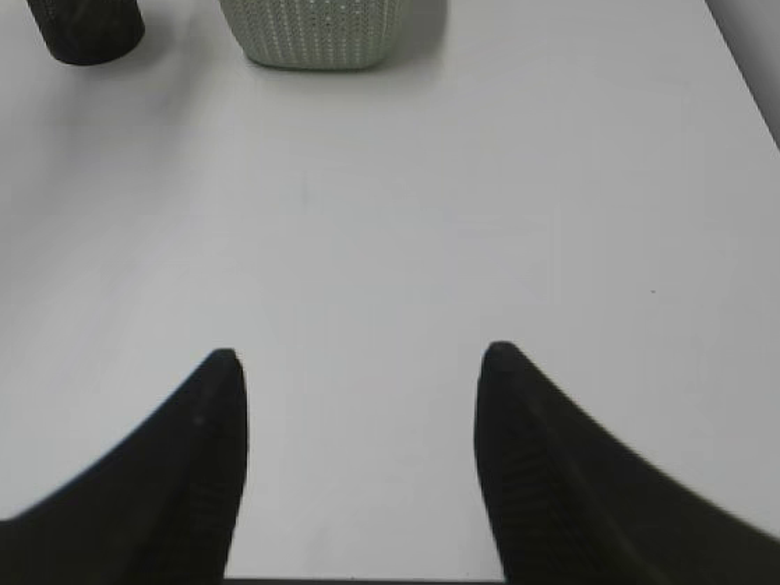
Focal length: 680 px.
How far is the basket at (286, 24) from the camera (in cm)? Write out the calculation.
Real size ≈ 13.2 cm
Opposite edges: (222, 8), (406, 8)
Size in the image = 406 − 222 = 184 px
Depth = focal length × real size ÷ size in the image = 680 × 13.2 ÷ 184 = 48.8 cm
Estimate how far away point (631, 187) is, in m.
0.444
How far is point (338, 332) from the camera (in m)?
0.383
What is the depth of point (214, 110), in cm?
50.2
